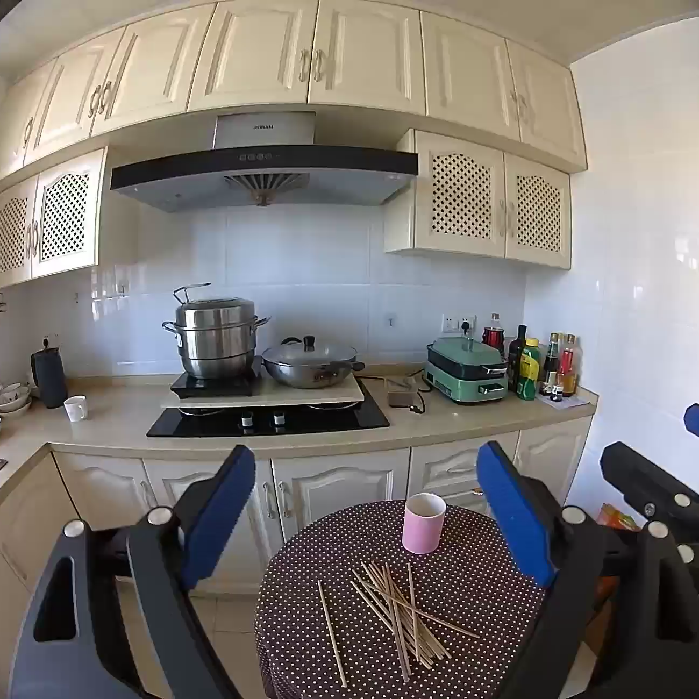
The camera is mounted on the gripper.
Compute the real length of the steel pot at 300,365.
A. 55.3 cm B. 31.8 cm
B

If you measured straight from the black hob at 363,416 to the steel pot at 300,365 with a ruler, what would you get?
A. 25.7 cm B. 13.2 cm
A

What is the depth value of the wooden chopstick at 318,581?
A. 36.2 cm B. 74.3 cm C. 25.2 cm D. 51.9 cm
D

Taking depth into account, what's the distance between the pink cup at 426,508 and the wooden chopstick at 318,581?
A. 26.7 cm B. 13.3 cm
A

